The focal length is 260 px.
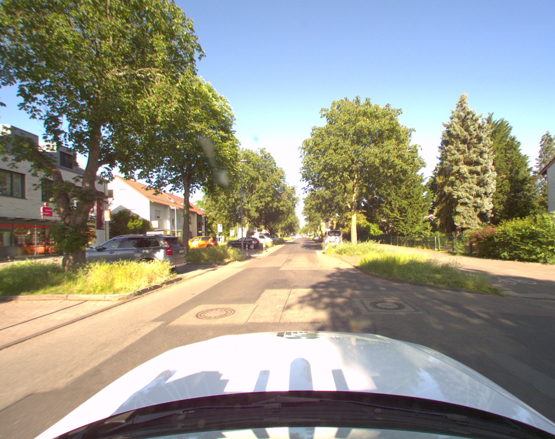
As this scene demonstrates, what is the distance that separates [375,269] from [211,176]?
11946mm

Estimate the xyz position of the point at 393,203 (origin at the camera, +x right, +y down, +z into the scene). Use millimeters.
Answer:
(11339, -1544, 24711)

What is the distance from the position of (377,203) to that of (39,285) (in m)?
26.3

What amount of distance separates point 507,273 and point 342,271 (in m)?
5.53

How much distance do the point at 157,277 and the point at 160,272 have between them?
0.64 ft

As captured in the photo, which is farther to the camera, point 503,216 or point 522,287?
point 503,216

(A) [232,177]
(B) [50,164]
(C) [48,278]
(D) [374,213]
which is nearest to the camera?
(C) [48,278]

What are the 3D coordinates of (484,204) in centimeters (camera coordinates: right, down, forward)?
(2047, -151, 2441)

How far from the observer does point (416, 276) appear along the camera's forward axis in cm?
800

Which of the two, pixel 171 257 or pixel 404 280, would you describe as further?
pixel 171 257

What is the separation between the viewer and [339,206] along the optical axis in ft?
122

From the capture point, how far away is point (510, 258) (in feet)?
36.0

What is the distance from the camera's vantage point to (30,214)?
2068 centimetres

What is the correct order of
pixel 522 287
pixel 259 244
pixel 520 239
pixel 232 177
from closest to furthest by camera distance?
pixel 522 287 → pixel 520 239 → pixel 232 177 → pixel 259 244

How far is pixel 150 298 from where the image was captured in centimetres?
704

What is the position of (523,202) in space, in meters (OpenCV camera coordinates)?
(30.32, -2.12, 30.09)

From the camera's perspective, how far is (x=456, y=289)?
6.66 m

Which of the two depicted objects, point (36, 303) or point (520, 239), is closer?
point (36, 303)

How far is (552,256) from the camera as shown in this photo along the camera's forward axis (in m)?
9.37

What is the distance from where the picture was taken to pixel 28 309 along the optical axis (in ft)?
20.5

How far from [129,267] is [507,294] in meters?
10.4

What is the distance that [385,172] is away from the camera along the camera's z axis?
16253 millimetres

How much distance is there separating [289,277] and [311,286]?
1887mm
